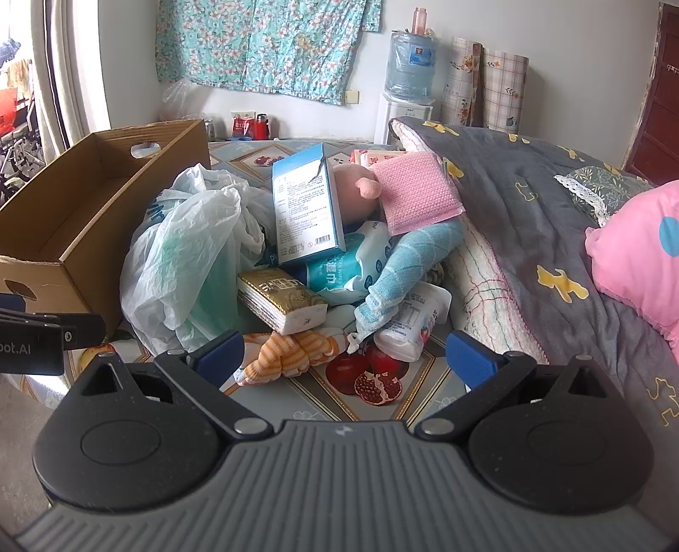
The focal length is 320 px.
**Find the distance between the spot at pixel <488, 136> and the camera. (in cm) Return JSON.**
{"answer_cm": 65.3}

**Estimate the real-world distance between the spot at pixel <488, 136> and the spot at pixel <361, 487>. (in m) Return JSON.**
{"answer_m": 0.771}

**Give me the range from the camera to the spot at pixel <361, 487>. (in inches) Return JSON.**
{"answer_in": 1.7}

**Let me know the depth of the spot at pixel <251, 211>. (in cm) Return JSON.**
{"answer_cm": 33.7}

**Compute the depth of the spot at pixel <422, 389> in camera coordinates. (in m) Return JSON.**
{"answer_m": 0.277}

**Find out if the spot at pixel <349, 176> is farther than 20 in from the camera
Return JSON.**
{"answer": false}

